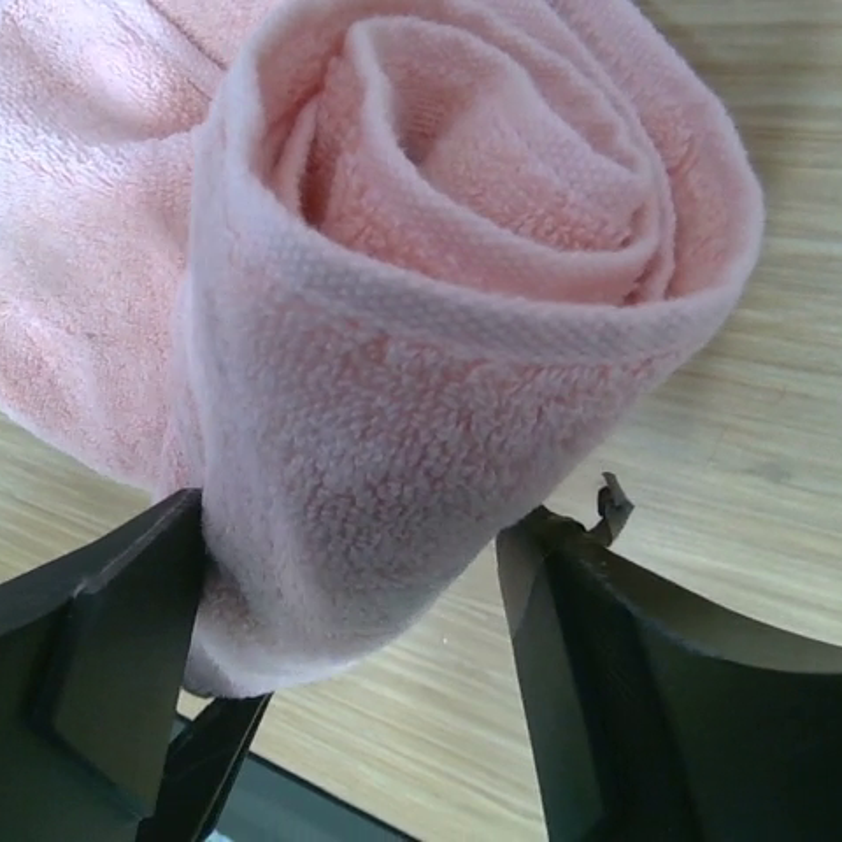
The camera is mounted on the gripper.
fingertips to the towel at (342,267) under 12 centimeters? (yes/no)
yes
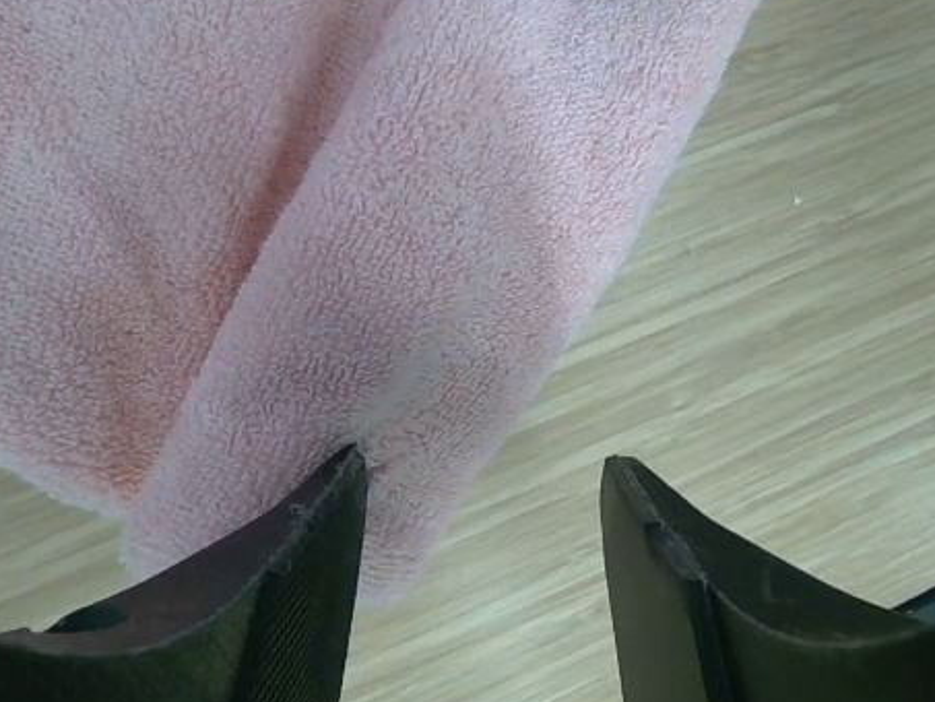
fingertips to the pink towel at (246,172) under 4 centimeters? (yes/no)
no
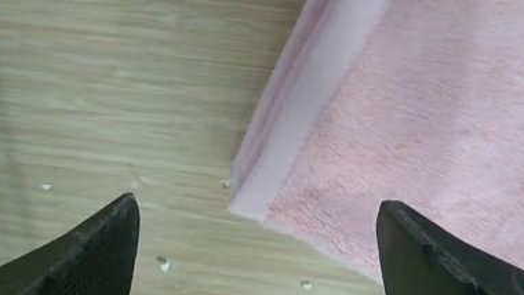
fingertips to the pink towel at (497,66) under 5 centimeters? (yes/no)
no
